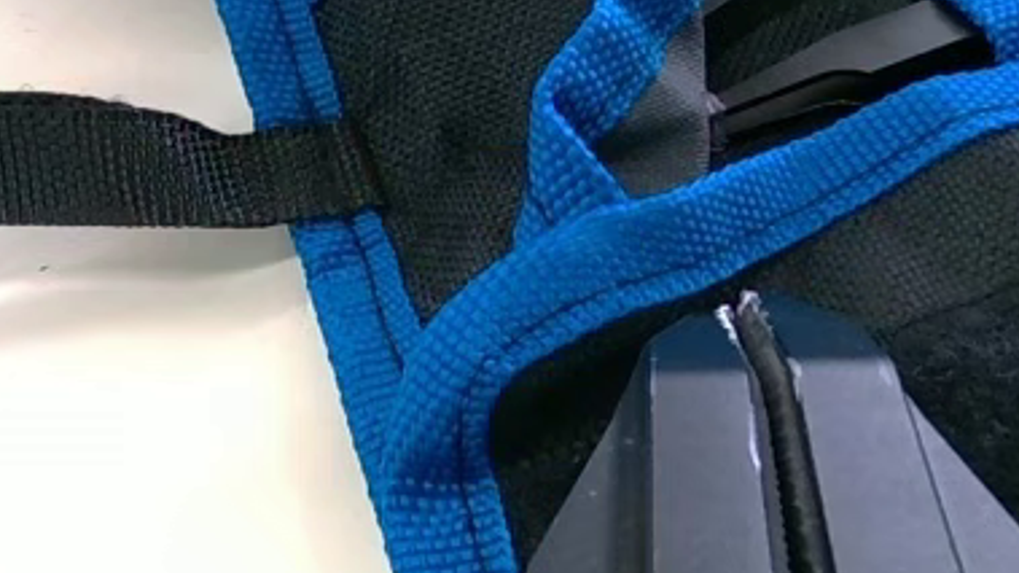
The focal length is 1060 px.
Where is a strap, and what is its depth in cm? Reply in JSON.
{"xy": [52, 160], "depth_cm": 12.2}
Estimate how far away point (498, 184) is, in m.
0.120
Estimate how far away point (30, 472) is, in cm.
11.6
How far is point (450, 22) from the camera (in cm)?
12.9
